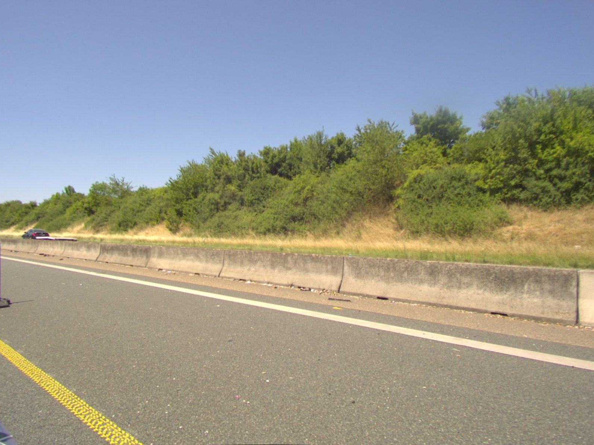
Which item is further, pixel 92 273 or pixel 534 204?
pixel 534 204

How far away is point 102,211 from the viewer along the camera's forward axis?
63.0 metres

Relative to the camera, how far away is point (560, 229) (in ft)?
80.7

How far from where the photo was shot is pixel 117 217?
5764 centimetres

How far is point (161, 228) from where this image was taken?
2028 inches

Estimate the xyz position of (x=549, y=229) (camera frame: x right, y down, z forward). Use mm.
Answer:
(15932, 446, 24805)

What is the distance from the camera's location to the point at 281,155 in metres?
48.2

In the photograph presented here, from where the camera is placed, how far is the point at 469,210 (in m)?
27.7

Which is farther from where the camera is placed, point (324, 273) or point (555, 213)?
point (555, 213)

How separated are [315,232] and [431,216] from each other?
33.4ft

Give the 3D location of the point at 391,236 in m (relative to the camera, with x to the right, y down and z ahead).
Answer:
(7.55, 1.07, 30.45)

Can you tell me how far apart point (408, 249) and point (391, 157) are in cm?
1115

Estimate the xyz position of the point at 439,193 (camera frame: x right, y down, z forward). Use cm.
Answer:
(1110, -220, 3013)

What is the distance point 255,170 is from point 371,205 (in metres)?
16.8

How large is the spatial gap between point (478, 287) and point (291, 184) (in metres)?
37.9

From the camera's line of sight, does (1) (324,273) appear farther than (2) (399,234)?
No

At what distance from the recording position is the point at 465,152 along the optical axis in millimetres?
36040

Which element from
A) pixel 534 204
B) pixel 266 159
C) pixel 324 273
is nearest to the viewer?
pixel 324 273

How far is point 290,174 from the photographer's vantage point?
47175mm

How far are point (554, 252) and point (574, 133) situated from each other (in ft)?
36.2

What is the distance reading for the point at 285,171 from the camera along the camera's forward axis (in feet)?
157

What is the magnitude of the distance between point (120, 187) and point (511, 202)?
201ft

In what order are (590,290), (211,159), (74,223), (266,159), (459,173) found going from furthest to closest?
(74,223)
(211,159)
(266,159)
(459,173)
(590,290)
